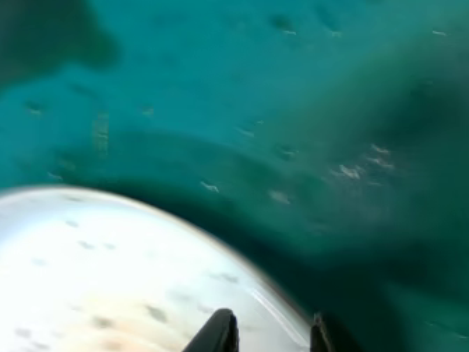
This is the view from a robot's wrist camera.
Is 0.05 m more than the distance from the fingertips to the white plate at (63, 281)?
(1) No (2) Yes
1

